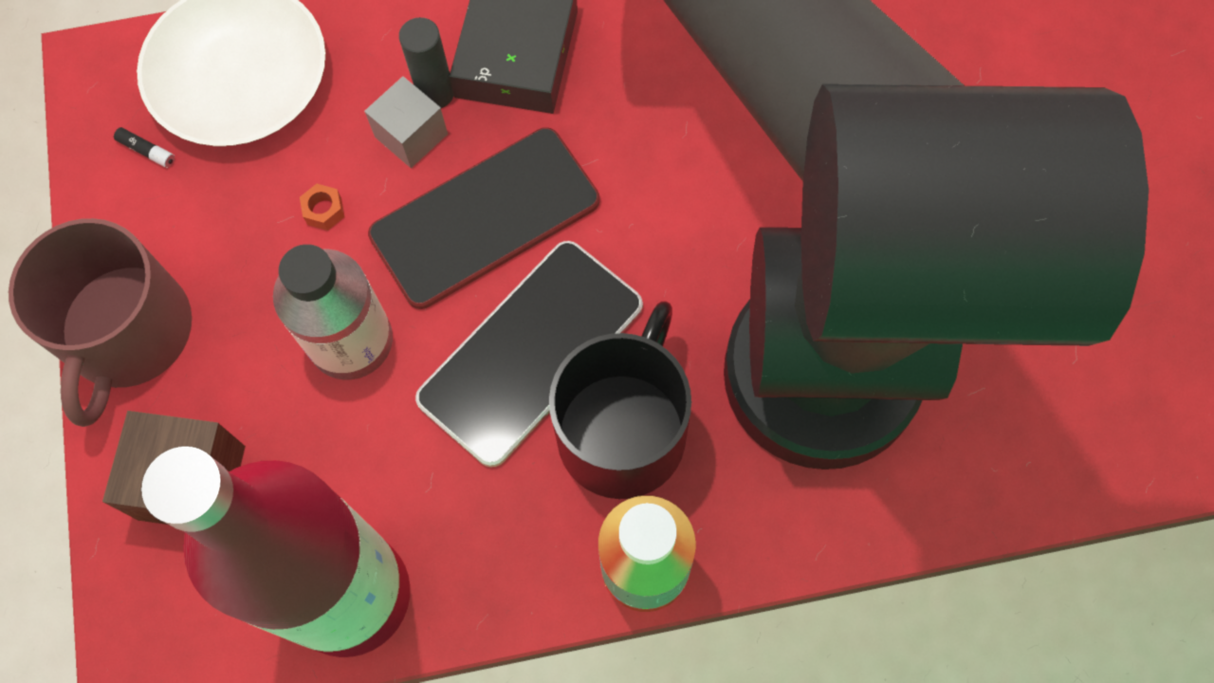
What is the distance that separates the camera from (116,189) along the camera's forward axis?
85.7cm

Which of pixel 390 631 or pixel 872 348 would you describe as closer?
pixel 872 348

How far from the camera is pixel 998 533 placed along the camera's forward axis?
768 mm

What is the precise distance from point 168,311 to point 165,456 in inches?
12.75

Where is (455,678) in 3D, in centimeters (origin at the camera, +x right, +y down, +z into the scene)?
(-19.8, 44.2, 163.5)

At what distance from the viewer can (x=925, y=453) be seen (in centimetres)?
78.6

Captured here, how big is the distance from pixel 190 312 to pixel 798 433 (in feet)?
1.325

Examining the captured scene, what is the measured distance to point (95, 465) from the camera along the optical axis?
79.3 centimetres

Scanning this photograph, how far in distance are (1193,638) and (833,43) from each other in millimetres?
1411

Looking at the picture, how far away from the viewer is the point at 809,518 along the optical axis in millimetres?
773

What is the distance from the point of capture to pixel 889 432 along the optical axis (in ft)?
2.476

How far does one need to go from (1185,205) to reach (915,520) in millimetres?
291

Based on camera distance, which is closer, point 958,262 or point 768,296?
point 958,262

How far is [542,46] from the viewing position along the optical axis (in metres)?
0.854

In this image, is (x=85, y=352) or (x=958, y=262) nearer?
(x=958, y=262)

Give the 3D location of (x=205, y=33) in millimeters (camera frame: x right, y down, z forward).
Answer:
(-286, -219, 888)

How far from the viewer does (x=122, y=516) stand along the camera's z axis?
30.77 inches
